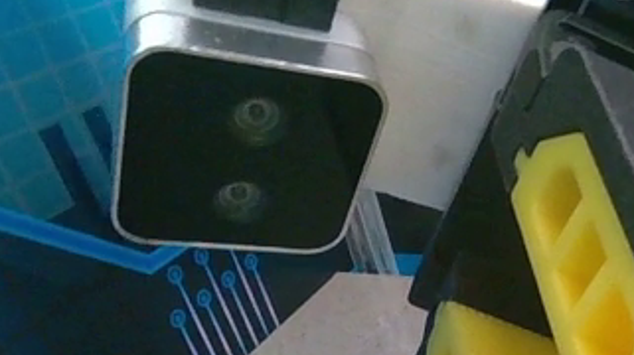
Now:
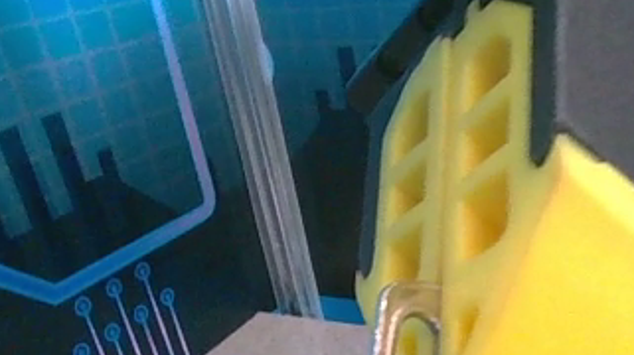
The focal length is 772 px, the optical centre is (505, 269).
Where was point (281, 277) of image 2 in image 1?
[356, 238]
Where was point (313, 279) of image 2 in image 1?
[387, 239]
